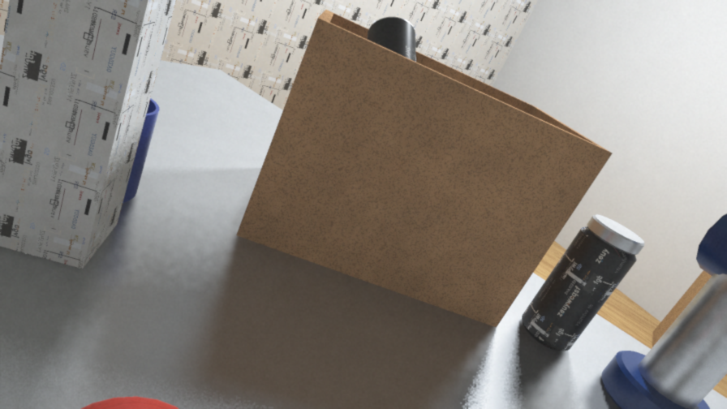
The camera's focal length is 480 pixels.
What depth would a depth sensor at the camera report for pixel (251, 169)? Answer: around 0.639 m
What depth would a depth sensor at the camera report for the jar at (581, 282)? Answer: around 0.513 m
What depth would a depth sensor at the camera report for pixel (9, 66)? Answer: around 0.289 m
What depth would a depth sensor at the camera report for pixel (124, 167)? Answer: around 0.369 m
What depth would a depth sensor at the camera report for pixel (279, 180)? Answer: around 0.458 m
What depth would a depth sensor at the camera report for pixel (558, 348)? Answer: around 0.539 m
